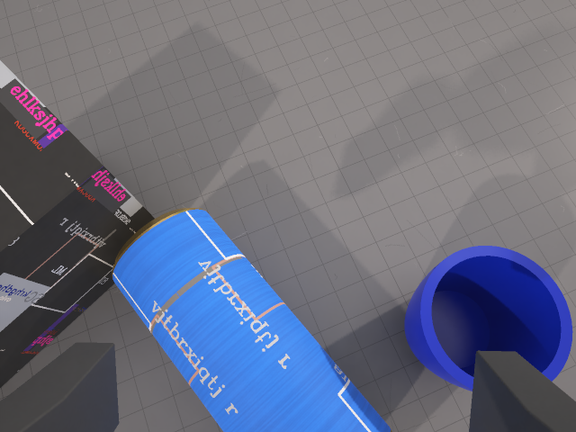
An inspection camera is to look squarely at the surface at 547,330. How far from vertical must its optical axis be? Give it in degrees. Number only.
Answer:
88
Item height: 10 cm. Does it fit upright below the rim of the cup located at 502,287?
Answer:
No.
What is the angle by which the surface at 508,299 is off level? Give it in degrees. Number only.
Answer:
83
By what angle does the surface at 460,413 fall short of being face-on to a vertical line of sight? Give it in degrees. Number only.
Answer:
0
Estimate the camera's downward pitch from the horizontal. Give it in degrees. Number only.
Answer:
71
